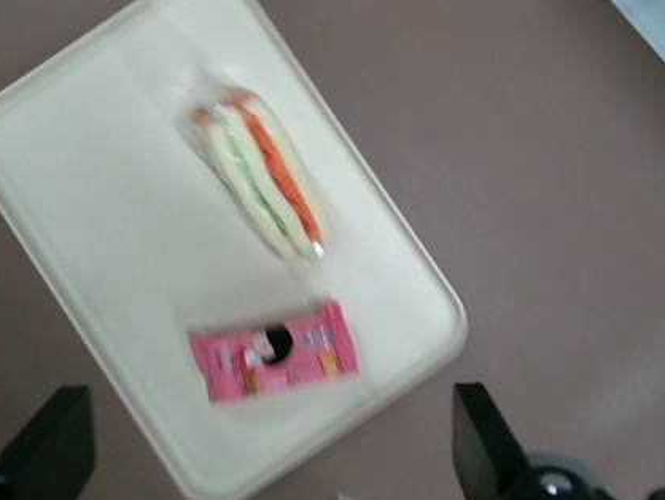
> Determine if the packet at 272,351 is positioned left of the end effector. (Y/N)
Y
> The packet at 272,351 — depth? (Unit: cm) No need to be exact.
Looks like 46 centimeters.
